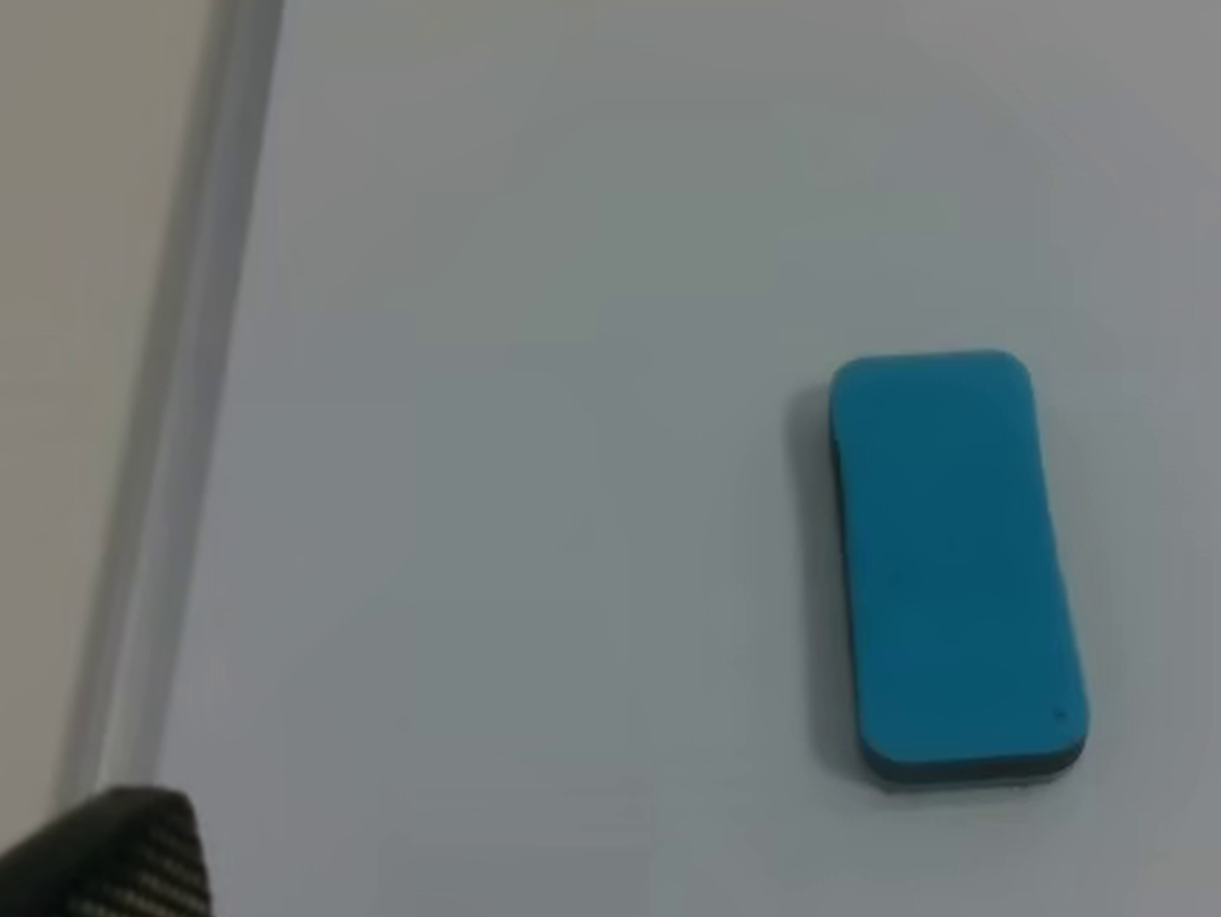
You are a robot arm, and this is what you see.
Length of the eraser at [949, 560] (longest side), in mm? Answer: That's around 102 mm.
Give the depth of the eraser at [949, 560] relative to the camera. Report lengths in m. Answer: It's 0.386 m away.
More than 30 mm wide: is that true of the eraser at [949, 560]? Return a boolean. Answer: true
